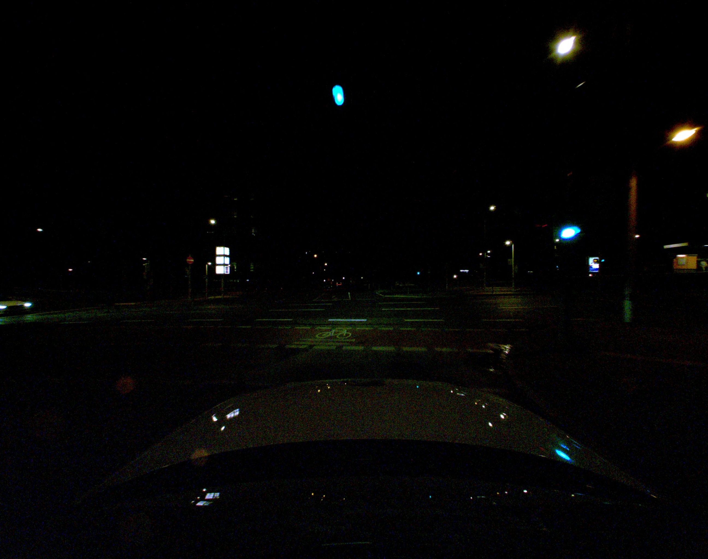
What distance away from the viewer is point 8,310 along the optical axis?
57.3ft

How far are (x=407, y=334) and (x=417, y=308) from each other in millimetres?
6551

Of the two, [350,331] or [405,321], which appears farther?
[405,321]

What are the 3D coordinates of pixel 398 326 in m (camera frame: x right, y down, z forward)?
(1.35, 1.61, 9.00)

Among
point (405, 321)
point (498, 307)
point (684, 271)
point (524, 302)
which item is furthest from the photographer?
point (684, 271)

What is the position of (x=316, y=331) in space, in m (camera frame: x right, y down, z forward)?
(-1.29, 1.61, 8.04)

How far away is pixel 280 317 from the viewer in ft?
36.6

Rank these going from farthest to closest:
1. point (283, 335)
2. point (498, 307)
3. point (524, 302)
1. point (524, 302)
2. point (498, 307)
3. point (283, 335)

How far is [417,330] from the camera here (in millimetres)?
8066

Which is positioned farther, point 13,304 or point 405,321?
point 13,304

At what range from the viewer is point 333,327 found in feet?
28.6

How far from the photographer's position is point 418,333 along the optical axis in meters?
7.67

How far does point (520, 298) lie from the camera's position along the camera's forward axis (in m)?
17.0

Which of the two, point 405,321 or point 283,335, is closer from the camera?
point 283,335

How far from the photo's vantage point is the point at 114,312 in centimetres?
1666

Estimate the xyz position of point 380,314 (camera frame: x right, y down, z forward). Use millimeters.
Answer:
(983, 1628, 11898)

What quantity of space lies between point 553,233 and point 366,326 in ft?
18.9

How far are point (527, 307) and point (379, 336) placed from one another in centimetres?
998

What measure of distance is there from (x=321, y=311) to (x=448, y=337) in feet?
24.0

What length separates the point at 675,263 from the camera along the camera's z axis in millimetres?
29138

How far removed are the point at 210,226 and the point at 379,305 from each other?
54.9 m

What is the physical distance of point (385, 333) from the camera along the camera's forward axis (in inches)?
301

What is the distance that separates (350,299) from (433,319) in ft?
38.0
